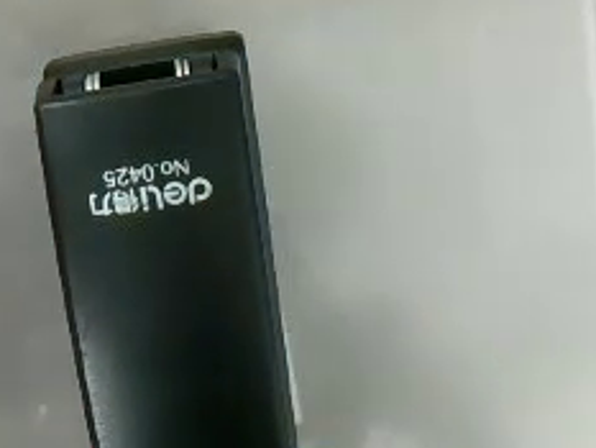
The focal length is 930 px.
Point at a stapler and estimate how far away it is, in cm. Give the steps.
Position in the image: (177, 405)
Opposite edges: (89, 426), (289, 399)
Apparent size = √((289 - 89)² + (426 - 399)²) = 202 px
Physical size ≈ 2.7 cm
Depth = focal length × physical size / apparent size = 930 × 2.7 / 202 = 12.4 cm
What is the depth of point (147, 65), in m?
0.12
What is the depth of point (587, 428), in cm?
20.3
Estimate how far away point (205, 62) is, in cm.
11.9
